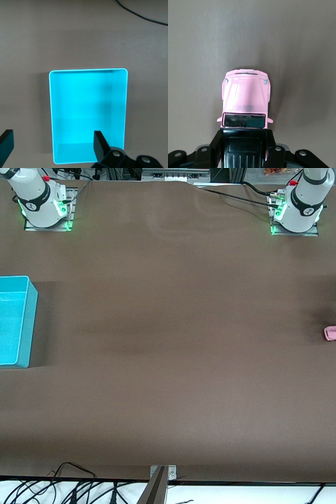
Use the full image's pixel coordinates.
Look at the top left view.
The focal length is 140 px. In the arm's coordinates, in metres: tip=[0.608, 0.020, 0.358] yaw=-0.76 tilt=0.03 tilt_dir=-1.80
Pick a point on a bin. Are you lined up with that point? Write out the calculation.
Bin: pixel (87, 111)
Spot straight below the gripper: (58, 86)
Error right in the image ≈ 0.112 m
Error up in the image ≈ -0.103 m
Image right, in the arm's axes = (cos(yaw), sin(yaw)) = (cos(-0.76), sin(-0.76)) = (0.725, -0.689)
Image up, in the arm's axes = (-sin(yaw), cos(yaw)) = (0.689, 0.725)
Move = error right · image right + error up · image up = 0.112 · (0.725, -0.689) + (-0.103) · (0.689, 0.725) = (0.010, -0.152) m
New position = tip + move = (0.608, 0.020) + (0.010, -0.152) = (0.618, -0.132) m
Length of the move = √(0.010² + (-0.152)²) = 0.152 m
Lined up (within 0.02 m)? 0.152 ≥ 0.02, so no
